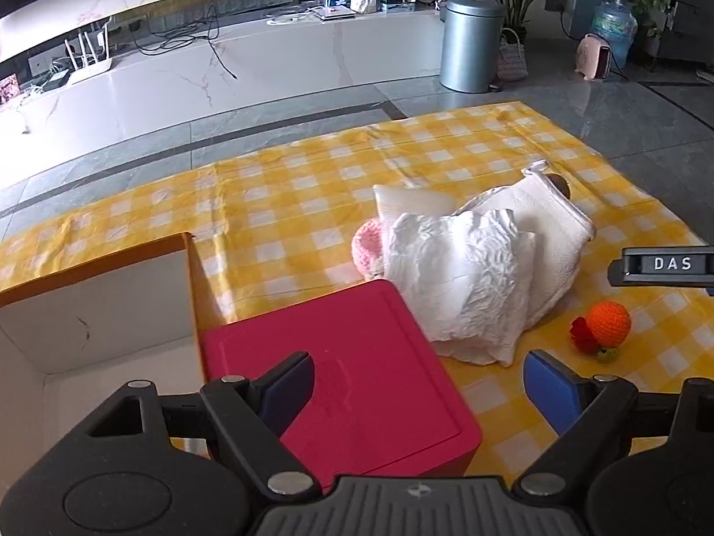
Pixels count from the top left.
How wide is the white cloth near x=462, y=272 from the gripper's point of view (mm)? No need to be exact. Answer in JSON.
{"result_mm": 121}

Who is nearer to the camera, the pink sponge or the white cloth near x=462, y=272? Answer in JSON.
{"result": "white cloth"}

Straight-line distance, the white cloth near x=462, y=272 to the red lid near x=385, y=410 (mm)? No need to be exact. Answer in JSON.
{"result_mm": 168}

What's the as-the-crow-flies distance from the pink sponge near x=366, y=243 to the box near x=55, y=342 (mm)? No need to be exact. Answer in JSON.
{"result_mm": 306}

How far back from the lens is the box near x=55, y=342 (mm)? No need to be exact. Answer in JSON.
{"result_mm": 266}

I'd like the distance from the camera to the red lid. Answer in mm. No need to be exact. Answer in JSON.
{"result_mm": 194}

